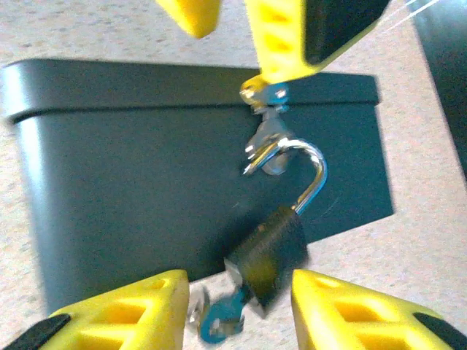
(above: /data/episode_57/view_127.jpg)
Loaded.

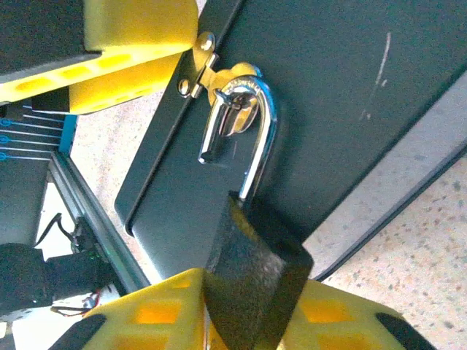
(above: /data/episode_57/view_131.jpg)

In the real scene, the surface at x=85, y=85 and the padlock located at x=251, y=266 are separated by four inches, point to point.
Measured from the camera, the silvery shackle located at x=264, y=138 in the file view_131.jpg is three inches away.
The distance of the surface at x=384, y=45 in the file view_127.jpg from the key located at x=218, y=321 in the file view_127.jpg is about seventeen inches.
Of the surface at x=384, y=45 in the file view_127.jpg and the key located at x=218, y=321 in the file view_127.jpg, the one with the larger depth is the surface at x=384, y=45 in the file view_127.jpg.
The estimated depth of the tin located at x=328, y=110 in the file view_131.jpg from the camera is three inches.
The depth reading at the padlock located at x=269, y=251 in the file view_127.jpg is four inches.
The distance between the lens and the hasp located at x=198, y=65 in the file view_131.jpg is four inches.
